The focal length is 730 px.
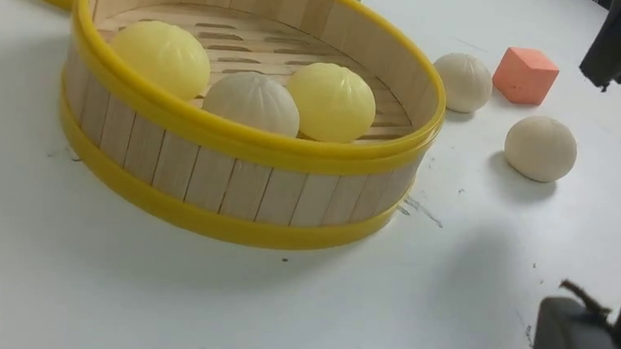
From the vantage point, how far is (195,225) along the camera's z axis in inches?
14.68

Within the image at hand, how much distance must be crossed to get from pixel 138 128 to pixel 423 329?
0.17m

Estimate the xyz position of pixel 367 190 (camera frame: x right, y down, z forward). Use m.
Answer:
(0.030, 0.009, 0.385)

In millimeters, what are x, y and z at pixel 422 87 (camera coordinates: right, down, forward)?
(72, -56, 468)

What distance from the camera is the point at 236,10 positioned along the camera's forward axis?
20.61 inches

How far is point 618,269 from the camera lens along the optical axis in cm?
47.1

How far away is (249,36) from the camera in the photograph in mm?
500

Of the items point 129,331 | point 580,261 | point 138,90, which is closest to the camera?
point 129,331

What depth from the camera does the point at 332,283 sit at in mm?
376

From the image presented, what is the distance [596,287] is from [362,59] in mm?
217

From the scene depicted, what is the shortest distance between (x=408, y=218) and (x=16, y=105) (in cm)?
23.5

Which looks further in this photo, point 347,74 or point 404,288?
point 347,74

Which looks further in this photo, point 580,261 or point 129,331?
point 580,261

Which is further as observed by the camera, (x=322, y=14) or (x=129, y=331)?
(x=322, y=14)

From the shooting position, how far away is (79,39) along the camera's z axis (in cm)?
37.1

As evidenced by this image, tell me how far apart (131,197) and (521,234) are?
0.25m

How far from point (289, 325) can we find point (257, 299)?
0.067 feet

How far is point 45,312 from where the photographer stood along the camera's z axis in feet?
1.01

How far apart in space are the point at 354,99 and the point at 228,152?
10.0 cm

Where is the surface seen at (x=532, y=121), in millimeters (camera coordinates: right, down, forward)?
(159, -38, 524)

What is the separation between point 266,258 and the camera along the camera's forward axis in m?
0.38

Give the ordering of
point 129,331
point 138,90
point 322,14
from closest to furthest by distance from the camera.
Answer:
1. point 129,331
2. point 138,90
3. point 322,14

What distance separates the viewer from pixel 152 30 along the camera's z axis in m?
0.40
